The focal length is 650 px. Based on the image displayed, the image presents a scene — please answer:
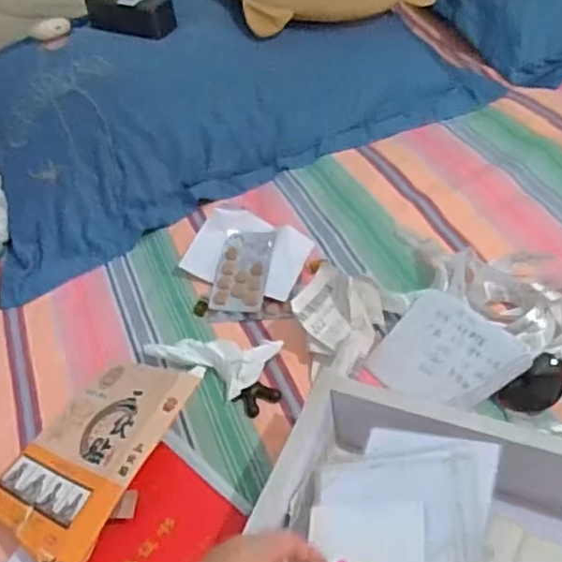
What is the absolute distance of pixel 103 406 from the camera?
0.61 metres

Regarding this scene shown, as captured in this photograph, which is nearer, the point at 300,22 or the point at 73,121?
the point at 73,121

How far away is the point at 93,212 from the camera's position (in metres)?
0.82

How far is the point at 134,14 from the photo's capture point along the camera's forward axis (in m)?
0.93

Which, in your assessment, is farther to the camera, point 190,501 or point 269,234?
point 269,234

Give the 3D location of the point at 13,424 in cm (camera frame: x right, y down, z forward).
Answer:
(-26.7, 14.3, 65.9)

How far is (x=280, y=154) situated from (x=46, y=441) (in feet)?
1.62

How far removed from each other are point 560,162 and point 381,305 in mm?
332

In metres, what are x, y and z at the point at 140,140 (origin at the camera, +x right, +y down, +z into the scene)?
(-0.184, -0.185, 0.854)

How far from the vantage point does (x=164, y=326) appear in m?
0.72

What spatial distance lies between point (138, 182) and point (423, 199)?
0.37 m

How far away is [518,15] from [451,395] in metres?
0.67

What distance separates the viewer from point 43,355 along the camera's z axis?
710mm

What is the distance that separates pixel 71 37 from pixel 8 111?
160 mm

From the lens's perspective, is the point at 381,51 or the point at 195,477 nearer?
the point at 195,477

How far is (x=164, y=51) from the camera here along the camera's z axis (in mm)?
925

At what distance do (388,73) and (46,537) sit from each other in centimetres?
76.2

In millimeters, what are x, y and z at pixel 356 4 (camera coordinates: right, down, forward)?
(111, -407, 945)

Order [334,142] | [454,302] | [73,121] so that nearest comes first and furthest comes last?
[454,302]
[73,121]
[334,142]

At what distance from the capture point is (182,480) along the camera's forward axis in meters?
0.56

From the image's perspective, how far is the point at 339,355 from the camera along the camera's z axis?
0.62 m

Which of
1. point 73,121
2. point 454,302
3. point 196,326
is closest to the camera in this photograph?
point 454,302

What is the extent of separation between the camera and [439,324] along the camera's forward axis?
0.64 metres
